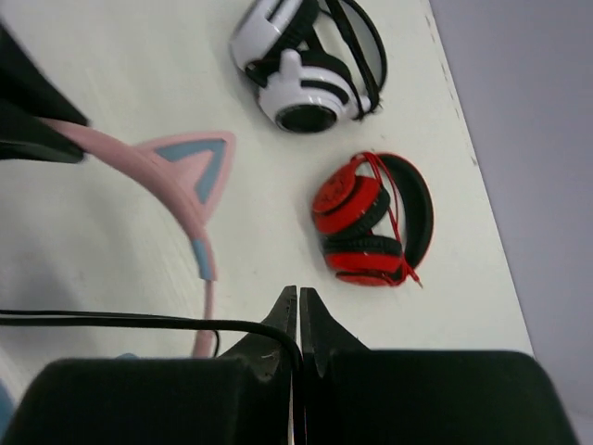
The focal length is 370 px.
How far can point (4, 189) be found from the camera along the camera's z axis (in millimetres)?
297

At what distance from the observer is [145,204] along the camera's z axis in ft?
1.148

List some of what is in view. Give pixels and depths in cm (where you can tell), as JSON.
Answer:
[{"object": "thin black cable", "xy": [140, 320]}, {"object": "red-and-black headphones", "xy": [371, 218], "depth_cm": 37.7}]

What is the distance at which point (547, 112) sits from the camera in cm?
48.9

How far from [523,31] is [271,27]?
0.360 meters

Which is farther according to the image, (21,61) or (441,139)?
(441,139)

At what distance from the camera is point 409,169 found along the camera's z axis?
472 millimetres

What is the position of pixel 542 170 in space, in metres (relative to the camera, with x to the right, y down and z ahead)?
(0.351, -0.080, 0.525)

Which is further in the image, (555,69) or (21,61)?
(555,69)

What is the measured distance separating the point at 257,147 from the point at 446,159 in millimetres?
312

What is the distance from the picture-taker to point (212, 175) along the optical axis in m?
0.190

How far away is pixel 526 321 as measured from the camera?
2.141ft

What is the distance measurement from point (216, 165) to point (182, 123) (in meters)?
0.206

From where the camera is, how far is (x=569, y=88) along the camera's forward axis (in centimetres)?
45.7

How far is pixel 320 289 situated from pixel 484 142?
1.204 feet

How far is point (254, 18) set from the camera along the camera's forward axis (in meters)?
0.326

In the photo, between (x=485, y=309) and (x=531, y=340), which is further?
(x=531, y=340)

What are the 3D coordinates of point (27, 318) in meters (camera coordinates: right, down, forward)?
(-0.230, 0.078, 0.303)
